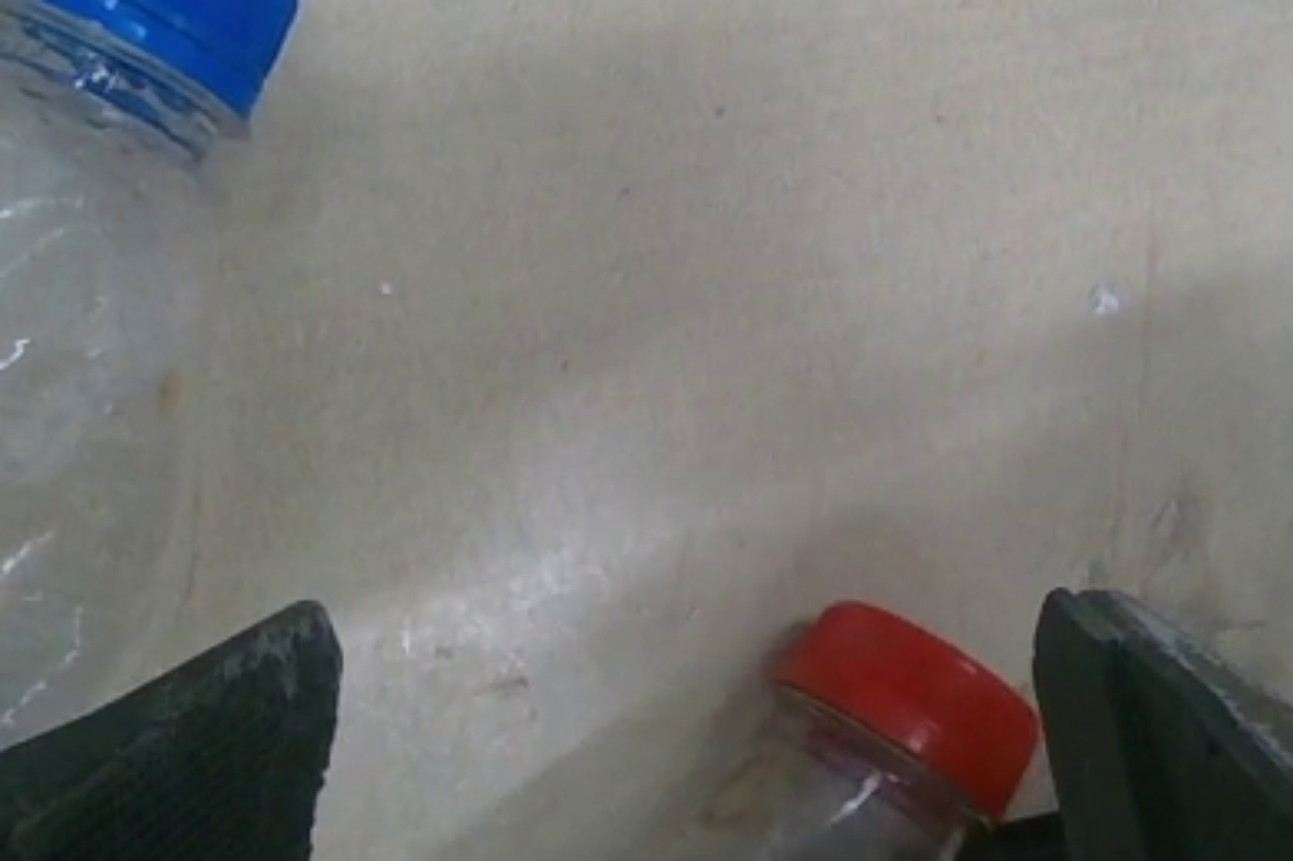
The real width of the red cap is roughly 1.8 centimeters.
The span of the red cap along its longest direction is 3.9 centimeters.
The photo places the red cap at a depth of 21.2 centimeters.
